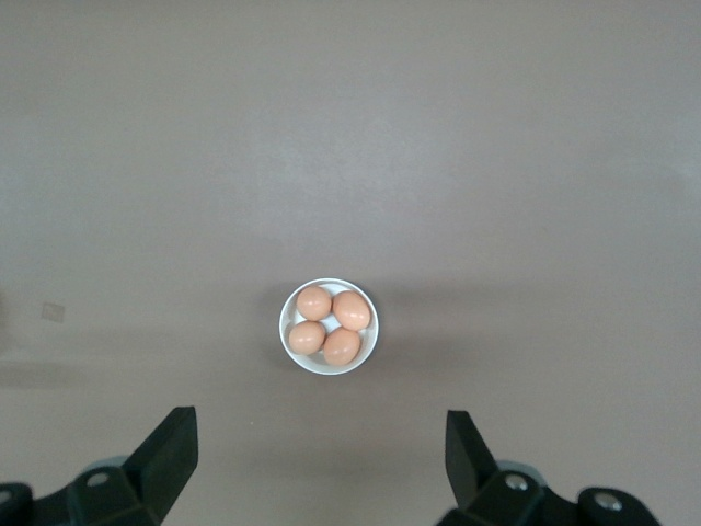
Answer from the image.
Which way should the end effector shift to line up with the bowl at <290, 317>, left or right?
Left
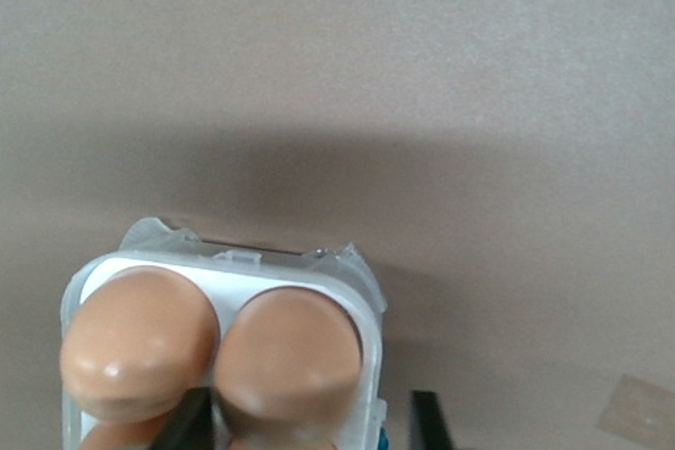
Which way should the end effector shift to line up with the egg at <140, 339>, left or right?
Left
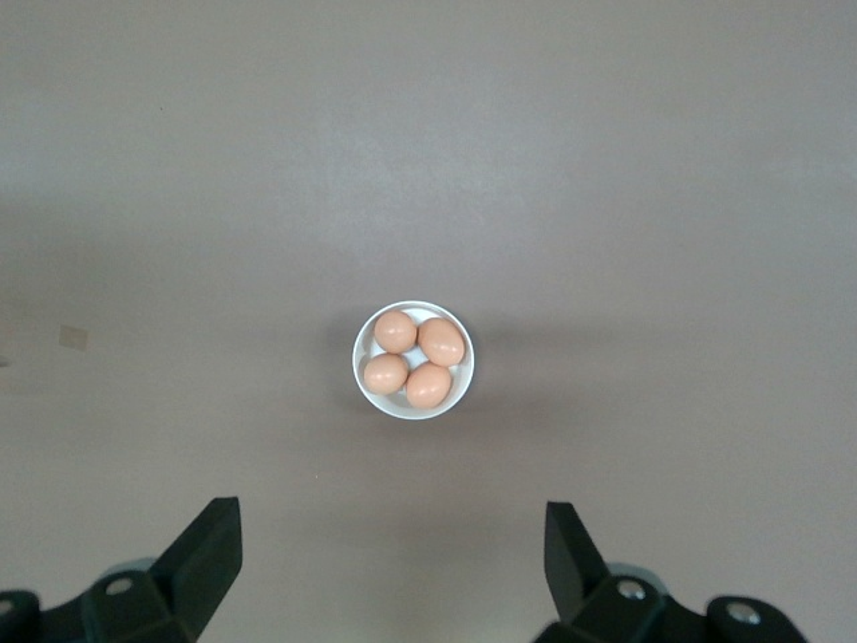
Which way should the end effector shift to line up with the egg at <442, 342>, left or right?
Right
